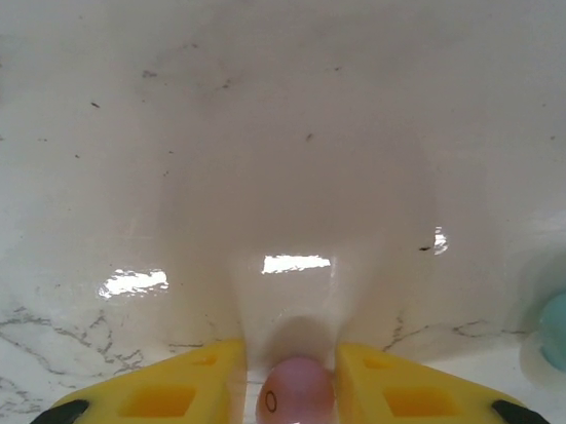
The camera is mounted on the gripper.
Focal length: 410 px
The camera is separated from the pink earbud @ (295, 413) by 8 cm.
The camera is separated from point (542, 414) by 10 cm.
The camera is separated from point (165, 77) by 6 cm.
